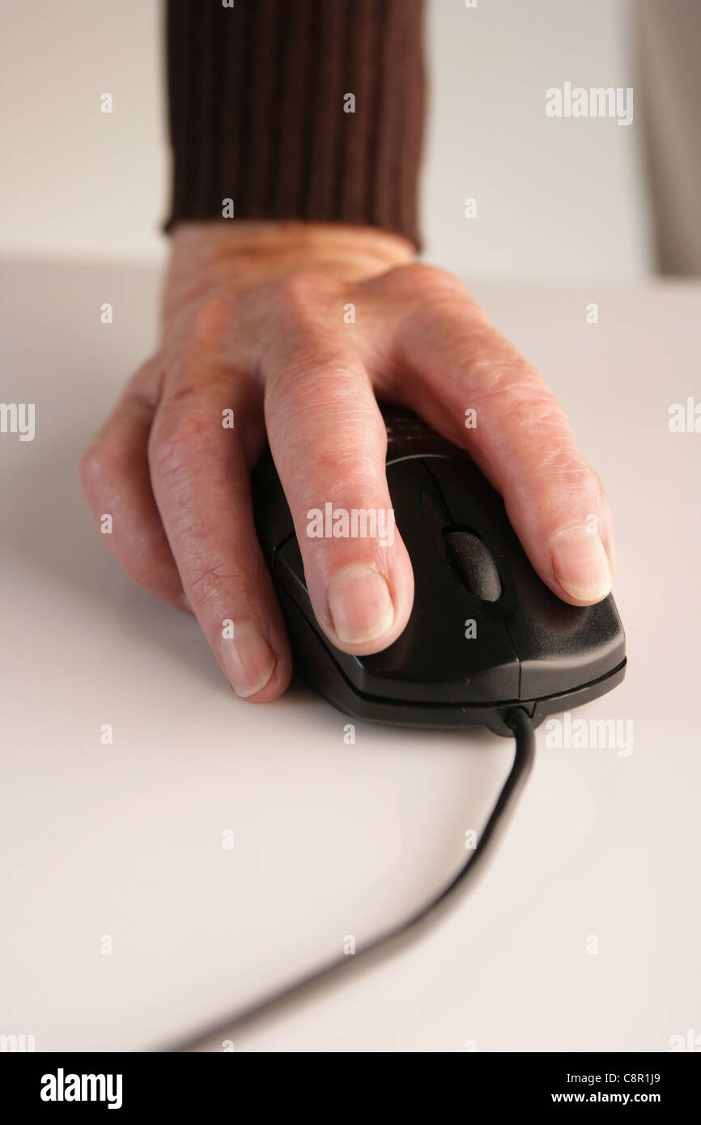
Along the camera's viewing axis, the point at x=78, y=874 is 220mm out.
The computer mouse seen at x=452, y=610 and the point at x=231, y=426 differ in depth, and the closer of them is the computer mouse seen at x=452, y=610.
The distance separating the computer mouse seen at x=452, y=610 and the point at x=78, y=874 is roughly 80mm.
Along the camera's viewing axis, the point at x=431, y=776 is 238mm out.
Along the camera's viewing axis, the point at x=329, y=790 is 235mm out.
